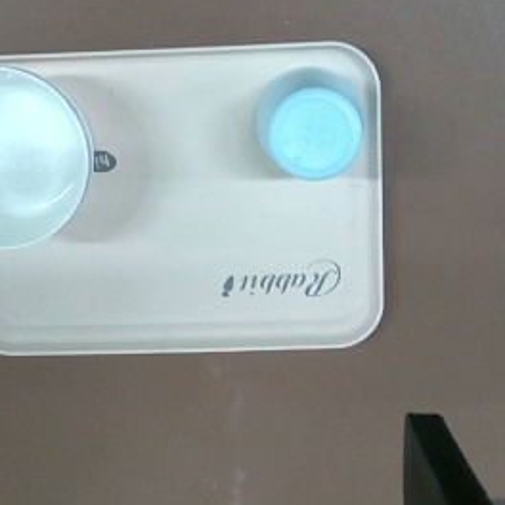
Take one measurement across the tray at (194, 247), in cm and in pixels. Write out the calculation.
Actual span ≈ 22.1 cm
Opposite edges: (167, 50), (174, 350)
Apparent span = √((174 - 167)² + (350 - 50)²) = 300 px
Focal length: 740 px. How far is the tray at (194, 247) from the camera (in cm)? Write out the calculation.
Depth = focal length × actual span / apparent span = 740 × 22.1 / 300 = 54.5 cm
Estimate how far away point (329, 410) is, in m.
0.556
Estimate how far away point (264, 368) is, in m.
0.554
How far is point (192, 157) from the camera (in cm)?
53.4
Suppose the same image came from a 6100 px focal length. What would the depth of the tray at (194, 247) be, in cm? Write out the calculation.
Depth = focal length × actual span / apparent span = 6100 × 22.1 / 300 = 449.4 cm
